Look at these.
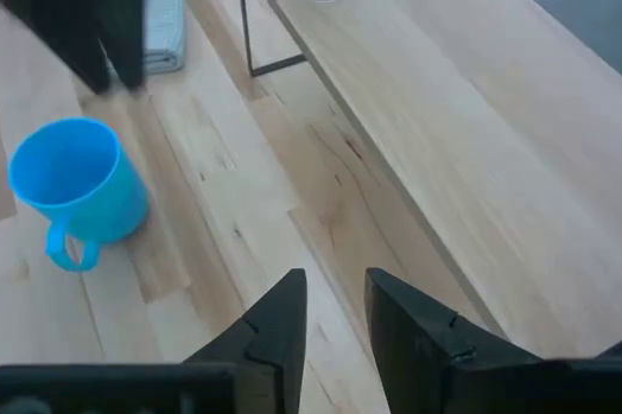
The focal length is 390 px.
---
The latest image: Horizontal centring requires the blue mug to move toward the right.
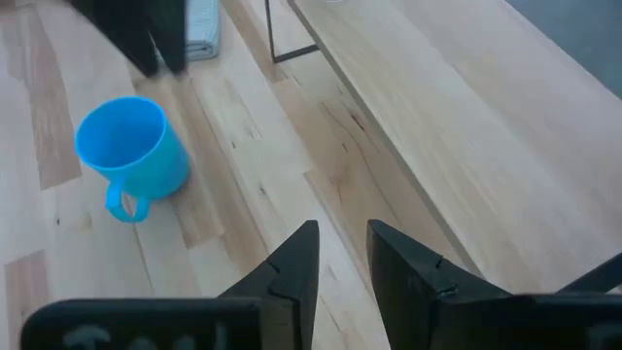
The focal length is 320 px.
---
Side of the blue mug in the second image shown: left.
